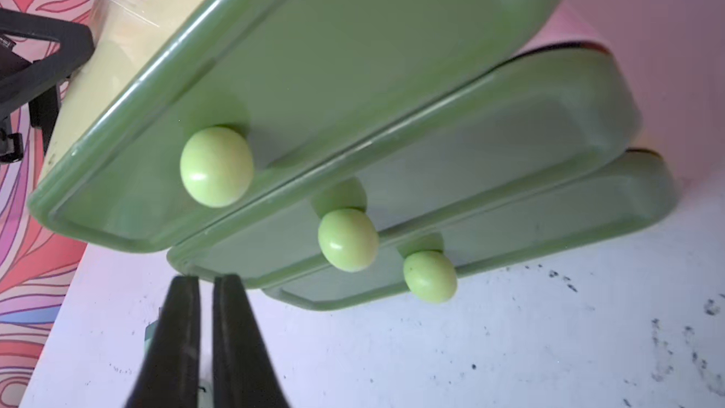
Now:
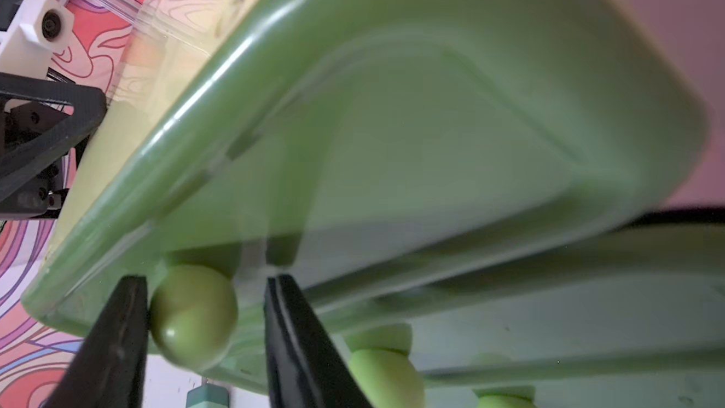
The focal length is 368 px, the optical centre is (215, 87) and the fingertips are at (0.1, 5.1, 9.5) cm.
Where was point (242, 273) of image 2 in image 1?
[253, 133]
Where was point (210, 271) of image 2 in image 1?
[230, 132]
